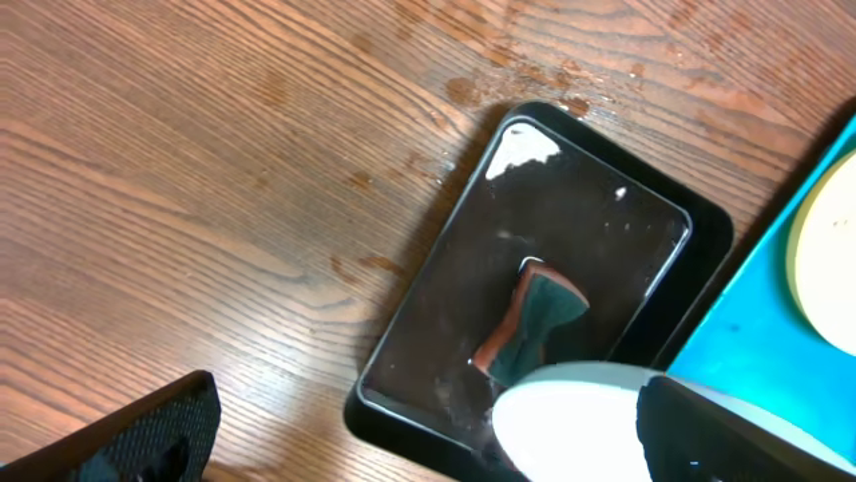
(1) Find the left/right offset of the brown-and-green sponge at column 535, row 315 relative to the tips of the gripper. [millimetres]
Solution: right by 81 mm
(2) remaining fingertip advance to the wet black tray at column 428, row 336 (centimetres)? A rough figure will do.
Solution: roughly 20 cm
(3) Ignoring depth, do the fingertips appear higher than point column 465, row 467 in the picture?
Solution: yes
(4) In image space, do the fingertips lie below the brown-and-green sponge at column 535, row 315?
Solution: yes
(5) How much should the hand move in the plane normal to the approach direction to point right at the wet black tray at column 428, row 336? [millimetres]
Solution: left by 1 mm and down by 145 mm
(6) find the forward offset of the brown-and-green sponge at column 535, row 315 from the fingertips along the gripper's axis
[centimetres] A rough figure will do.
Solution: roughly 20 cm
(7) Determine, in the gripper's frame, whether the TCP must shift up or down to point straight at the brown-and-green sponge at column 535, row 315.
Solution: down
